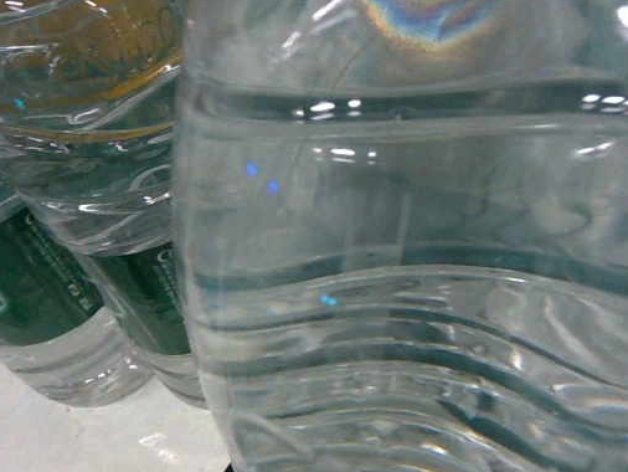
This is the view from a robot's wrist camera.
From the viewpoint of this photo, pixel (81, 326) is 0.19 m away.
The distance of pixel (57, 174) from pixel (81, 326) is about 0.09 m.
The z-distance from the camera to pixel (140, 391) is 0.24 m.
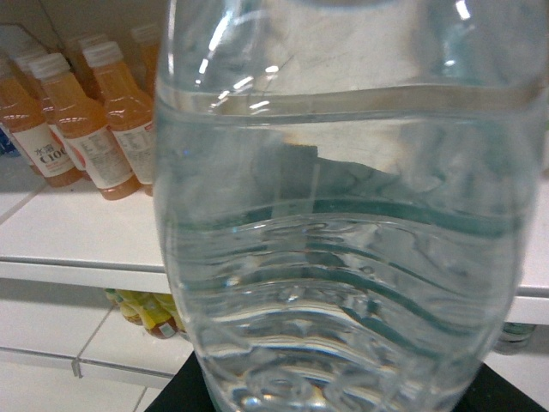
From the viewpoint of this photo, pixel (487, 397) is 0.07 m away.
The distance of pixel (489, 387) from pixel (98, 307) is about 0.83 m.
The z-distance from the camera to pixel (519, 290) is 0.28 m.
